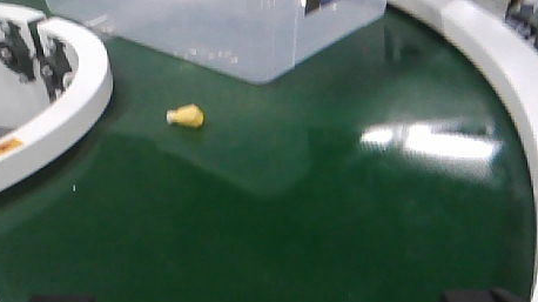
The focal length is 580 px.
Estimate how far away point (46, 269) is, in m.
0.519
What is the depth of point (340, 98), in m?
0.737
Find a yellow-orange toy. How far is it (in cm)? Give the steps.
Pixel: (187, 116)
Edges: (166, 115), (203, 115)
Apparent size = 203 − 166 = 37 px
Real size ≈ 4.8 cm
Distance = focal length × real size / apparent size = 580 × 4.8 / 37 = 75.2 cm
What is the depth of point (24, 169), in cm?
62.3
